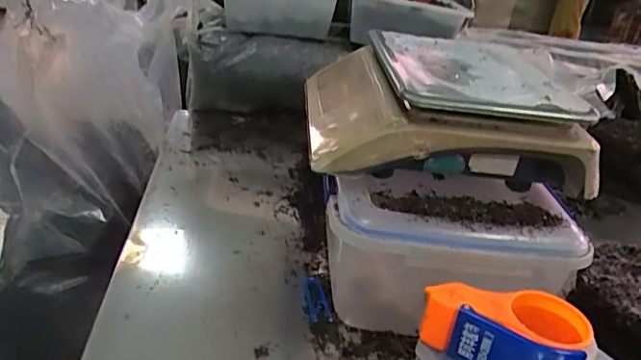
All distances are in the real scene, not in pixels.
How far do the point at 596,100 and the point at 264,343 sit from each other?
3.562ft

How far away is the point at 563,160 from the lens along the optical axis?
63.1 centimetres

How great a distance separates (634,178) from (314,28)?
2.558 ft

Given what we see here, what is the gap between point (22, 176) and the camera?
1023mm

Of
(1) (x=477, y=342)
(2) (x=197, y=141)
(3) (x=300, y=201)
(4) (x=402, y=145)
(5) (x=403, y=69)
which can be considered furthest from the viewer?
(2) (x=197, y=141)

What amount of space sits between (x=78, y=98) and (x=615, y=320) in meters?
0.91

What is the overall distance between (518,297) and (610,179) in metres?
0.68

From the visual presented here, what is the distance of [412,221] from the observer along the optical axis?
58.8cm

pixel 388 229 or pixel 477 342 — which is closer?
pixel 477 342

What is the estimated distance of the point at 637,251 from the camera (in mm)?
745

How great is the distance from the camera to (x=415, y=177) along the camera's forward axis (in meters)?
0.68

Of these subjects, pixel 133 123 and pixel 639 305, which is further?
pixel 133 123

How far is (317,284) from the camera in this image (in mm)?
723

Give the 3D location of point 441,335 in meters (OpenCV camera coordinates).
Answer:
(0.120, 0.154, 0.532)

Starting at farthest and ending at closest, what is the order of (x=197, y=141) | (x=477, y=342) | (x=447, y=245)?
(x=197, y=141), (x=447, y=245), (x=477, y=342)

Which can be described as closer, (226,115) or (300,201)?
(300,201)

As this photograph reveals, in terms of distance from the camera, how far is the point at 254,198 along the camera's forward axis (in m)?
0.93

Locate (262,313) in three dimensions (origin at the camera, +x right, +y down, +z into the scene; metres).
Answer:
(-0.072, 0.164, 0.660)

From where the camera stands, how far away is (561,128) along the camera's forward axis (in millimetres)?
625

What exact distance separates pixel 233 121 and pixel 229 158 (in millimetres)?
148

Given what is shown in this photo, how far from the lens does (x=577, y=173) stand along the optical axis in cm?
63.7

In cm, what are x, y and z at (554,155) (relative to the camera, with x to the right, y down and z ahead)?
(27.6, -2.9, 63.3)

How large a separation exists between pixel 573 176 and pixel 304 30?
0.82 meters
